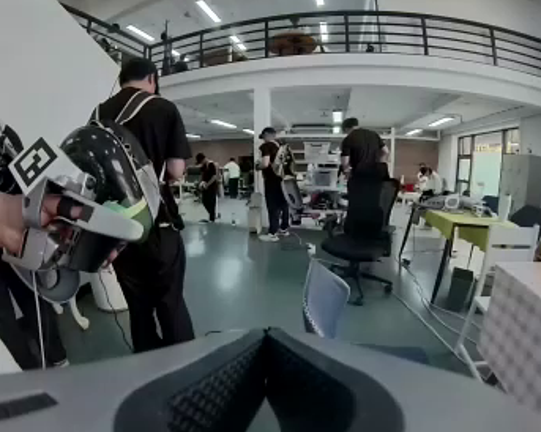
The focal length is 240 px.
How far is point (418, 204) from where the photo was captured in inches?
83.25

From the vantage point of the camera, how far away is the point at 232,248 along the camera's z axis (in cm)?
324.3

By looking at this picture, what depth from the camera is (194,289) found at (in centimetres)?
214.8

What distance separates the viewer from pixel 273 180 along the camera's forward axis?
3.426 meters

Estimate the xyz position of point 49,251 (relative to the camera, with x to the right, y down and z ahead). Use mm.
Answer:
(-254, 41, 216)

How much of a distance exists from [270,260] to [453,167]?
5.224 meters

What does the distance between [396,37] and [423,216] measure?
121.44 inches

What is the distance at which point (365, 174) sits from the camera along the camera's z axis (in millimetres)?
2173

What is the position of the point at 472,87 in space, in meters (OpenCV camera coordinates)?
(3.110, -1.981, 2.754)

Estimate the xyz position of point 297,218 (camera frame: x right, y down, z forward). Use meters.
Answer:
(0.473, 0.042, 4.194)

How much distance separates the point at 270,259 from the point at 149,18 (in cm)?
719.7

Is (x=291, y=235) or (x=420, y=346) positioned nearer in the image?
(x=420, y=346)

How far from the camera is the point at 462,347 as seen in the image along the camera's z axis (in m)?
1.140

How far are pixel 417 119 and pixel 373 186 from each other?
405.8 centimetres

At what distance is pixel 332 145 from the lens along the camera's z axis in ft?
13.398

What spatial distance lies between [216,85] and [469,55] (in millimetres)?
4321

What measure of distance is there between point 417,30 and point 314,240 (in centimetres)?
381.0

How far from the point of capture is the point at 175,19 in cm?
532.1

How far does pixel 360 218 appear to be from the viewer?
218.3cm

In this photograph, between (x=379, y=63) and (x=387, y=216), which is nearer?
(x=387, y=216)

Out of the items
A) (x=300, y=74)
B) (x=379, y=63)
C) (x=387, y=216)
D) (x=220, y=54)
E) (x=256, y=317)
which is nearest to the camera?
(x=256, y=317)

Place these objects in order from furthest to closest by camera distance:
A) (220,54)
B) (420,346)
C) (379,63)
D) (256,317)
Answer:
(220,54) → (379,63) → (256,317) → (420,346)

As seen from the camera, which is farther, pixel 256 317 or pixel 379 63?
pixel 379 63
